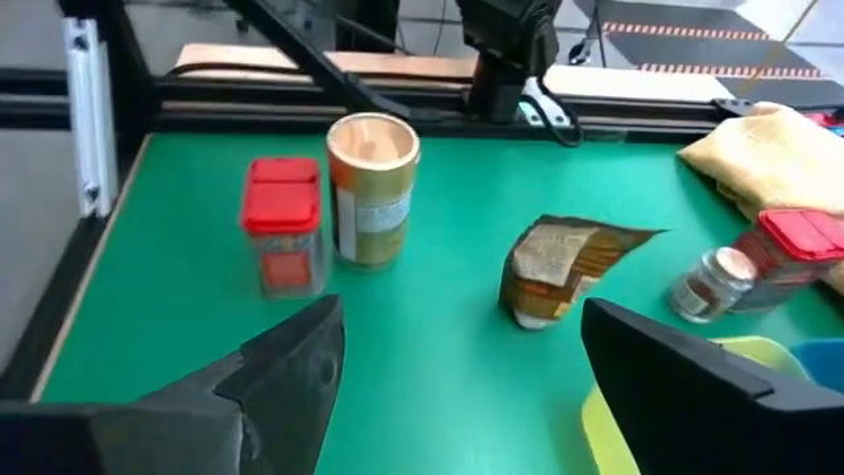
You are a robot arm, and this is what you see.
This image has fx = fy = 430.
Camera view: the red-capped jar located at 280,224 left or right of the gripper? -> Left
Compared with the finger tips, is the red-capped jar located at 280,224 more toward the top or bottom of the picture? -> Top
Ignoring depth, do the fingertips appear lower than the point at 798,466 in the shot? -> No
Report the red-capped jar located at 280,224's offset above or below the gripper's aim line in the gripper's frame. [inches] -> 1.2 inches down
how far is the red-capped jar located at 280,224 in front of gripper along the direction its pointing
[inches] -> ~6.4 inches
